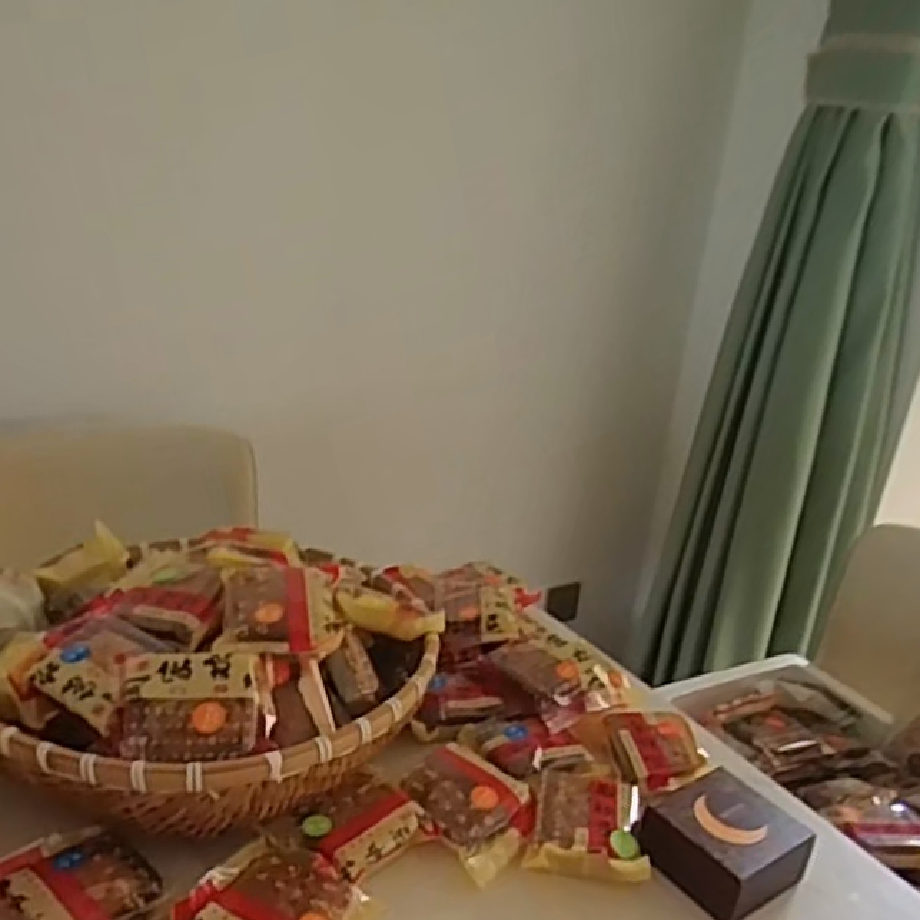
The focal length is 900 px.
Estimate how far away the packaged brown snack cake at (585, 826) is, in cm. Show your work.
Endpoints: (522, 863), (650, 864)
Actual size: about 9.6 cm
Apparent size = sqrt((650 - 522)^2 + (864 - 863)^2) = 128 px
Distance from the camera = focal length * actual size / apparent size = 900 * 9.6 / 128 = 67.5 cm
